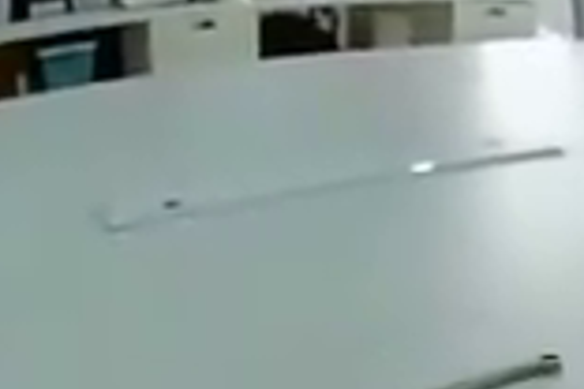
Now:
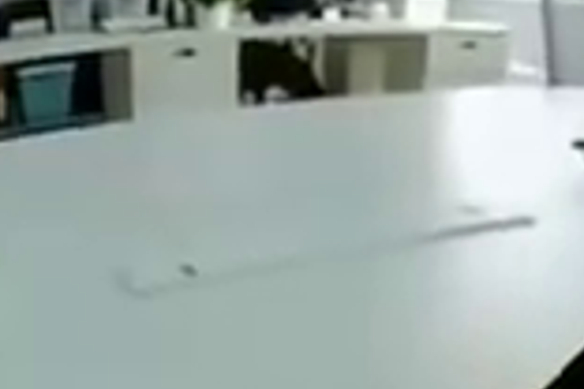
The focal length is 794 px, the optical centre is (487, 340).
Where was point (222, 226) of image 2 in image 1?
[219, 162]
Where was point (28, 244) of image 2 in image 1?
[8, 190]
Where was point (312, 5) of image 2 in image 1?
out of view
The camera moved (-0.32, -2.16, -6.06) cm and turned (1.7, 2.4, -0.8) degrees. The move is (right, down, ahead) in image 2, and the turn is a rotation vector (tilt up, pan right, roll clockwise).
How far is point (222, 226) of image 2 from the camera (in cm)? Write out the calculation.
Match in image 1: (219, 162)
Lens distortion: too large to triangulate
Depth: about 54.1 cm
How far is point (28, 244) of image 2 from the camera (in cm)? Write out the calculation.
Match in image 1: (8, 190)
Lens distortion: too large to triangulate
Depth: about 49.4 cm
